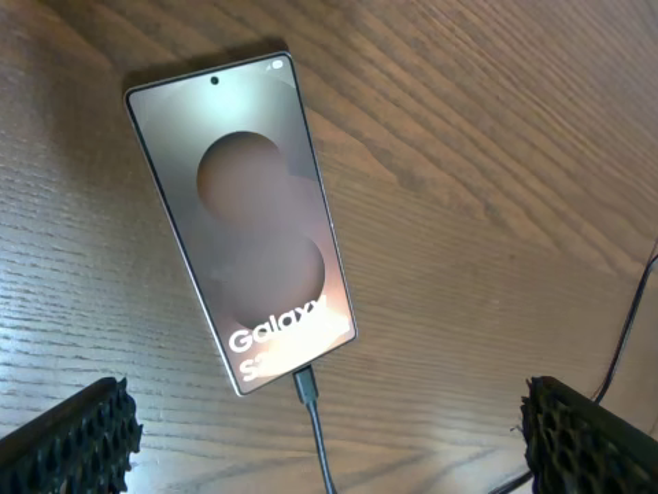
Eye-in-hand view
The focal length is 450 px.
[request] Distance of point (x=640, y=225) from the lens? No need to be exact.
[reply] About 422 millimeters
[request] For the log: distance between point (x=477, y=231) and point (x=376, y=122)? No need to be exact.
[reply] About 115 millimeters
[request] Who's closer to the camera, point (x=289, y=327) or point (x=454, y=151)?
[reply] Point (x=289, y=327)
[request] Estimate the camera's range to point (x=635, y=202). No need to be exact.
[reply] About 407 millimeters
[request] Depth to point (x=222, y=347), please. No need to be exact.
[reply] About 227 millimeters
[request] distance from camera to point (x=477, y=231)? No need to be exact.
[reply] About 311 millimeters
